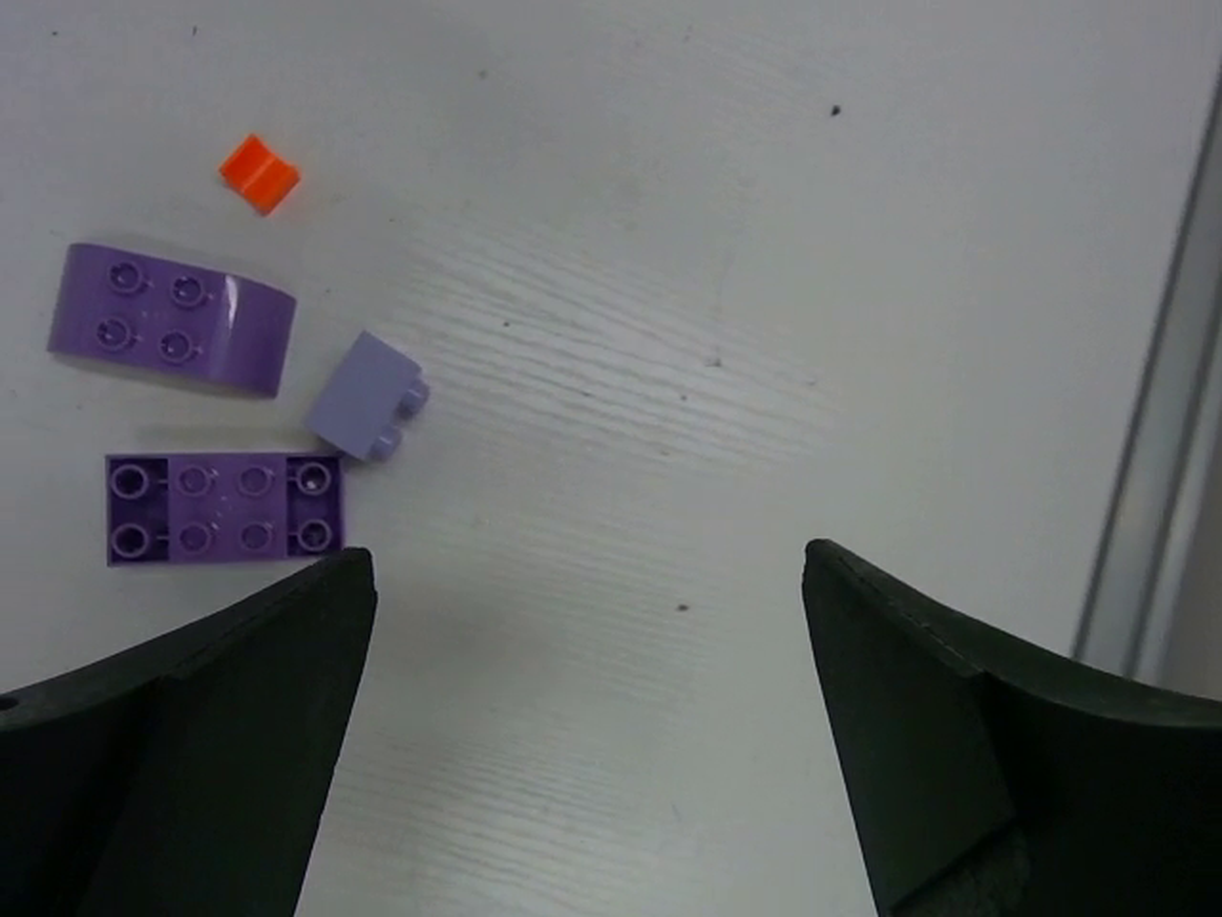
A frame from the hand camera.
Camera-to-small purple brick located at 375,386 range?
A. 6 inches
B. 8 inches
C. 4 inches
B. 8 inches
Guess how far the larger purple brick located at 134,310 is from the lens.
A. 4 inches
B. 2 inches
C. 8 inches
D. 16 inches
C. 8 inches
